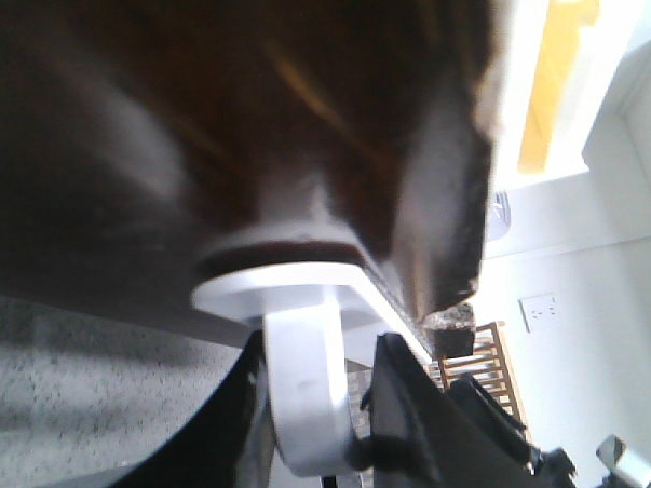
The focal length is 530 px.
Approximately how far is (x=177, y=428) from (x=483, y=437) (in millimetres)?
318

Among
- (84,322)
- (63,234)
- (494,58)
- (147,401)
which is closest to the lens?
(494,58)

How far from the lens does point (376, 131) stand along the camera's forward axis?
73 mm

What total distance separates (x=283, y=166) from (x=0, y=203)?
0.144ft

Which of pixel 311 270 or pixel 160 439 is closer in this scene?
pixel 311 270

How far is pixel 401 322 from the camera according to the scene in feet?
0.463

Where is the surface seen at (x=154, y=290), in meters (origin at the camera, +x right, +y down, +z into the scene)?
(-0.039, 0.011, 0.122)

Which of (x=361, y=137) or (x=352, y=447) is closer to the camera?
(x=361, y=137)

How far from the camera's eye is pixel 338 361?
101 mm

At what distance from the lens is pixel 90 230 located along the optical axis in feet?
0.300

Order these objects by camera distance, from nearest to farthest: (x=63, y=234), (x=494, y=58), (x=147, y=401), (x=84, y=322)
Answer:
(x=494, y=58) < (x=63, y=234) < (x=84, y=322) < (x=147, y=401)

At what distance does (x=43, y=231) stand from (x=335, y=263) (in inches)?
1.99

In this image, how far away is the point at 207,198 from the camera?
8.3cm

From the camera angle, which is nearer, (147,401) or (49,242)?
(49,242)

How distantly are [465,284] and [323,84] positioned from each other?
105mm

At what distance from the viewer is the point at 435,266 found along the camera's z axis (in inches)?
5.08

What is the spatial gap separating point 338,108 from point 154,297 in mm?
77

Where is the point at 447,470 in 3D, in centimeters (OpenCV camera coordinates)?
(1.5, 2.9, 6.9)

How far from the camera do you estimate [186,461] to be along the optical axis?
0.070 meters

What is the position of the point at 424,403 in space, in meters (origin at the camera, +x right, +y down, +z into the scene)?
(0.016, 0.025, 0.086)

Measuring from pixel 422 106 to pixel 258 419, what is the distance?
0.176 feet

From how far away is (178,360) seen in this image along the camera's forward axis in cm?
37.7

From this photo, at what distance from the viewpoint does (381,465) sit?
0.347ft
